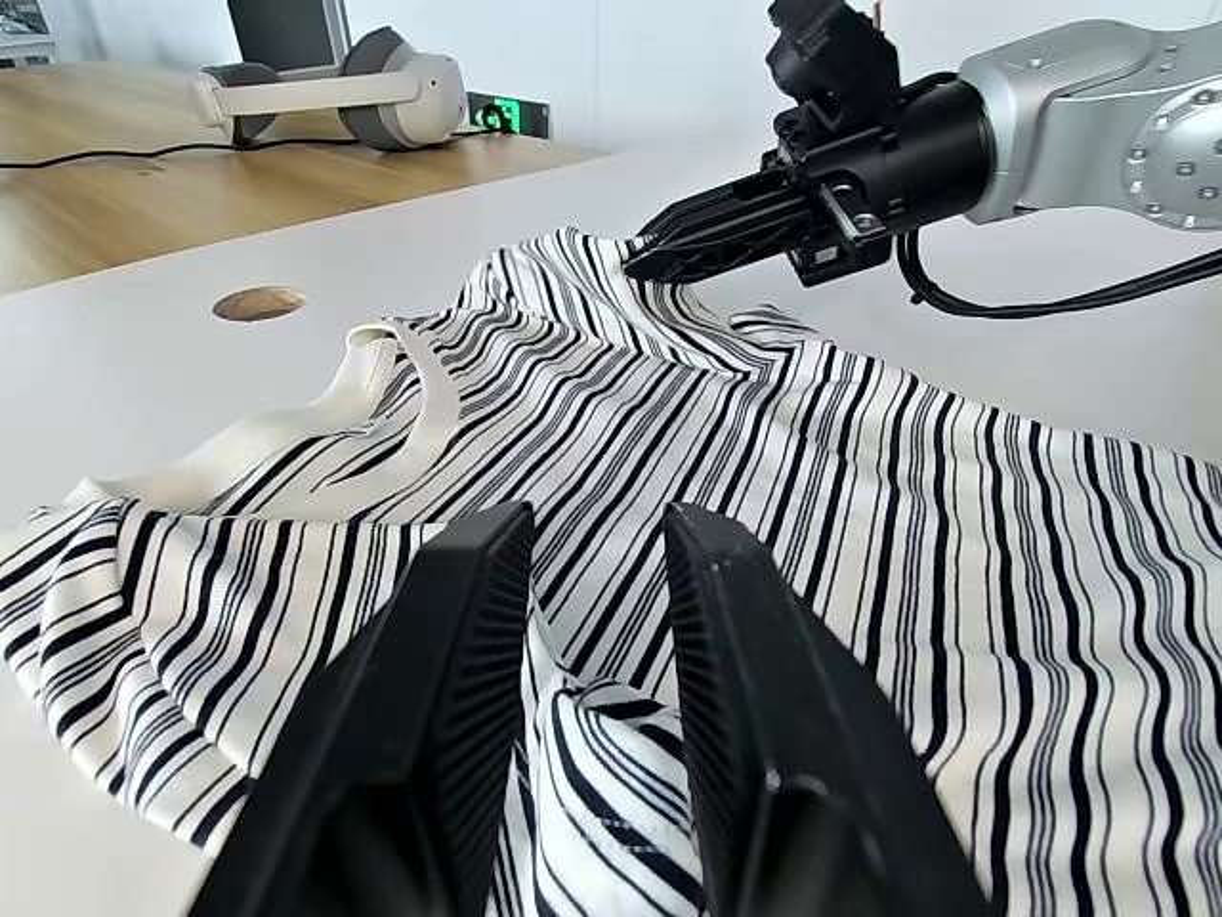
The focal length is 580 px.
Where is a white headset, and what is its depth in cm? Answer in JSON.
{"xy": [401, 96], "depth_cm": 62.4}
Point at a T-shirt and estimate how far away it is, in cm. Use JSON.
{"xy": [1020, 572], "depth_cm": 19.3}
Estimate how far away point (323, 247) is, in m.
0.42
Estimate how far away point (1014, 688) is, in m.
0.16
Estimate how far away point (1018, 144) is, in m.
0.21
